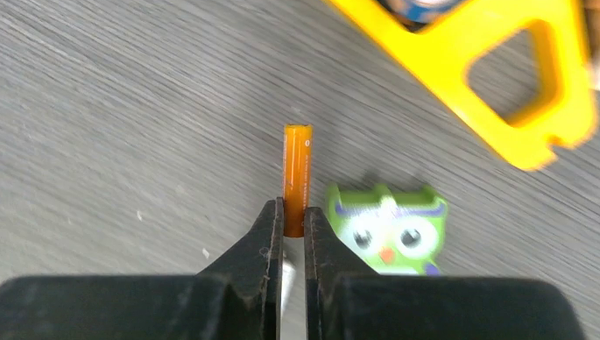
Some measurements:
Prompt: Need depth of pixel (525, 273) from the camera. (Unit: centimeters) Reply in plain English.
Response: In camera coordinates, pixel (525, 273) has a depth of 18 cm.

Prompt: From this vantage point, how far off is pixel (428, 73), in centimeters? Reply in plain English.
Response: The distance between the lens and pixel (428, 73) is 14 cm.

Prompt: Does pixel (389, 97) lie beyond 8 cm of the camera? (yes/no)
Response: yes

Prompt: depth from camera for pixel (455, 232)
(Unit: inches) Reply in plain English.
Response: From the lens, pixel (455, 232) is about 7 in away.

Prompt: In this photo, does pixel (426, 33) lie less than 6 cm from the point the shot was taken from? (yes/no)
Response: no

